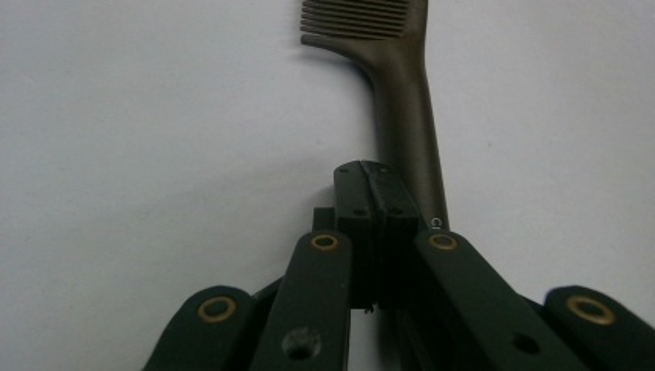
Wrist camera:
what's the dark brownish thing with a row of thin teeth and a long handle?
it's a comb.
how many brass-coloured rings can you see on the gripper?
there are four brass-coloured rings.
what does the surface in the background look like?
it's a plain, pale greyish-white surface.
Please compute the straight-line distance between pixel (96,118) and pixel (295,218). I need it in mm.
65
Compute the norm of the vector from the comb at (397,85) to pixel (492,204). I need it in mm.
61
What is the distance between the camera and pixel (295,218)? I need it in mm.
108
